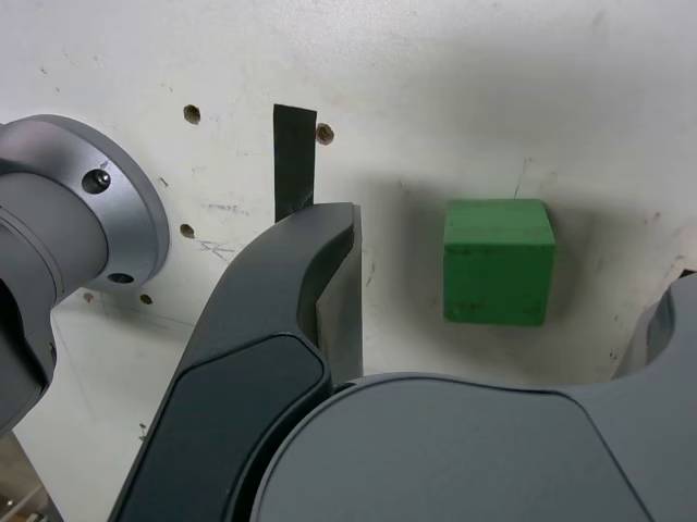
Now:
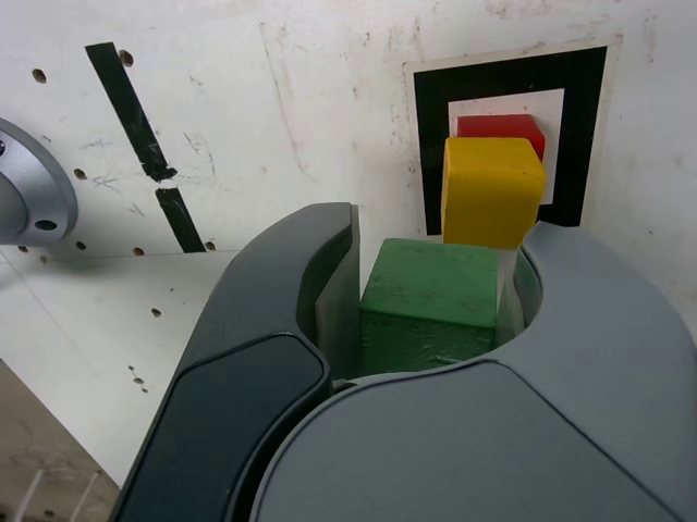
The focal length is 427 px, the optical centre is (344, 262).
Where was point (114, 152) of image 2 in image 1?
[247, 224]
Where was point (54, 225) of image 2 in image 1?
[132, 279]
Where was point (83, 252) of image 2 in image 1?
[147, 307]
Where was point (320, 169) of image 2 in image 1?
hidden
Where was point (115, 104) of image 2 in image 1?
[279, 177]
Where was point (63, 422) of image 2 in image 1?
[29, 448]
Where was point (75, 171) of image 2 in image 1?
[182, 226]
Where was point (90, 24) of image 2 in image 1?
[297, 83]
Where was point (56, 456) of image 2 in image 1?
out of view
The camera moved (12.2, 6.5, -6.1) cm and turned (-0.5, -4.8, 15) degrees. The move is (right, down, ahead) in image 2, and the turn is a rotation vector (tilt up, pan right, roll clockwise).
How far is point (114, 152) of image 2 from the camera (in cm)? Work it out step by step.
Same point in image 1: (247, 224)
Lens distortion: small
Corrected for the turn = (247, 224) rotated by (0.5, 4.8, -15) degrees = (277, 242)
Disparity in x = 277 - 114 = 163 px
Pixels from centre = 277 - 344 = -67 px
Depth = (focal length × move right - pixels from centre × move ahead) / disparity = (427 × 12.2 - (-67) × (-6.1)) / 163 = (5209.4 - 408.7) / 163 = 4800.7 / 163 = 29.5 cm
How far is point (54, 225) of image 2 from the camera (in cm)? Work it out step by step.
Same point in image 1: (132, 279)
Lens distortion: small
Corrected for the turn = (132, 279) rotated by (0.5, 4.8, -15) degrees = (185, 323)
Disparity in x = 185 - 54 = 131 px
Pixels from centre = 185 - 344 = -159 px
Depth = (focal length × move right - pixels from centre × move ahead) / disparity = (427 × 12.2 - (-159) × (-6.1)) / 131 = (5209.4 - 969.9) / 131 = 4239.5 / 131 = 32.4 cm
